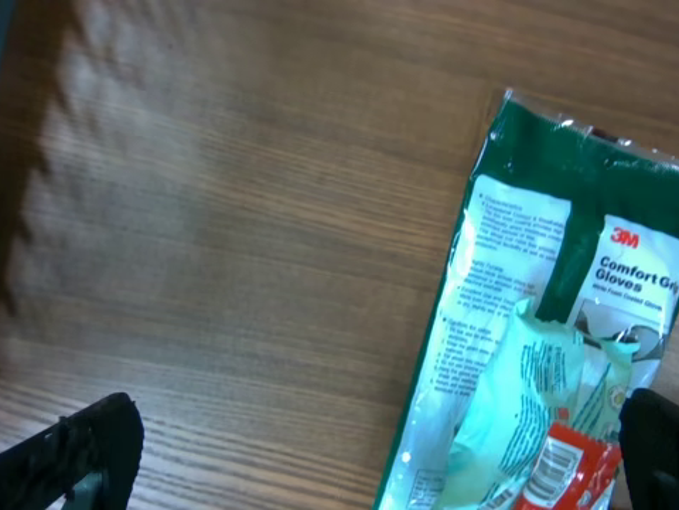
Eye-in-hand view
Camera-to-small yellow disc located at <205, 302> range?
There isn't a small yellow disc in this view.
Do you have the green glove pack in sight?
Yes.
